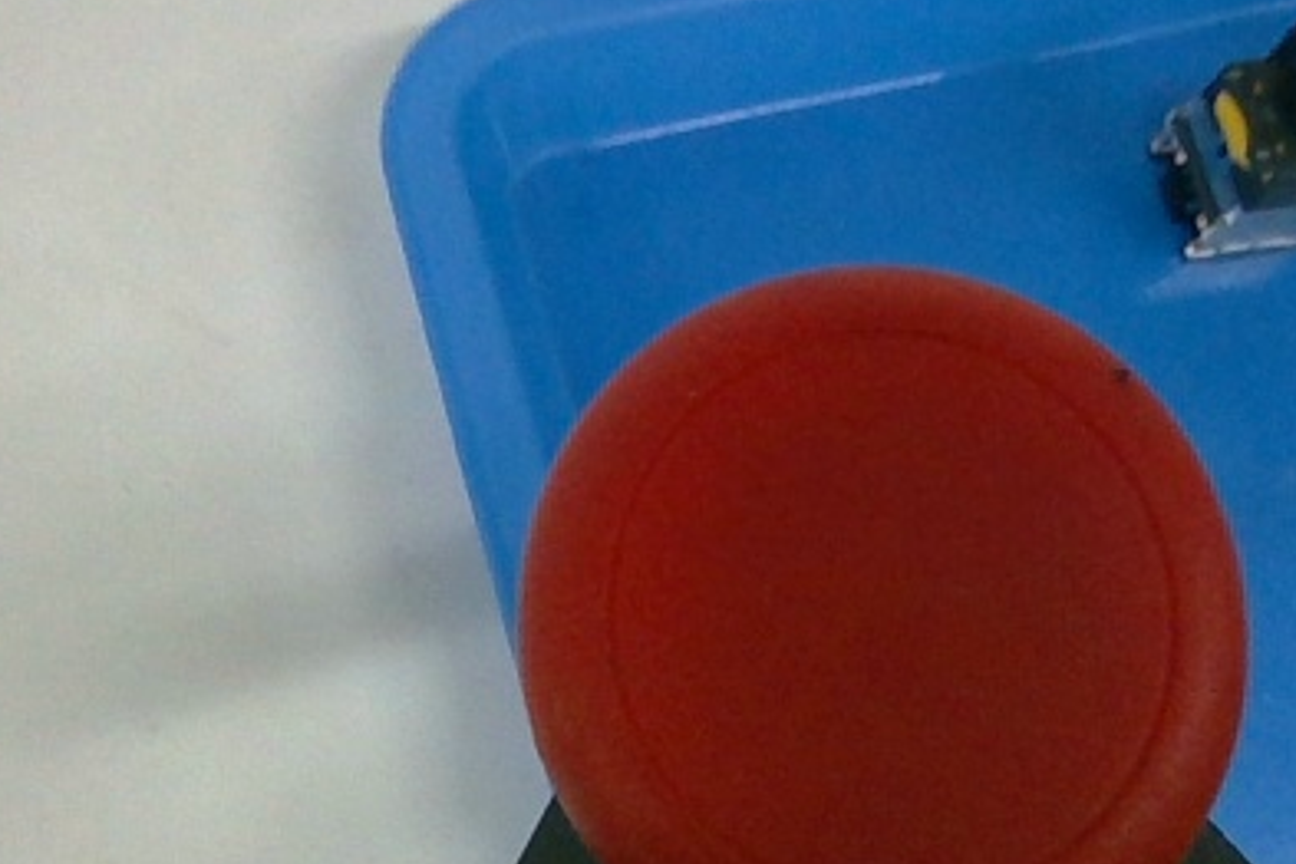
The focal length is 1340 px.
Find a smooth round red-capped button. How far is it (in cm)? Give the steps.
Location: (882, 601)
Edges: (522, 633), (1244, 633)
Span in pixels = 1244 − 522 = 722 px
True span ≈ 3.6 cm
Depth = focal length × true span / span in pixels = 1340 × 3.6 / 722 = 6.7 cm
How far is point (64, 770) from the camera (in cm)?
23.5
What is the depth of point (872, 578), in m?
0.066
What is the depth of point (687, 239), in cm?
28.3
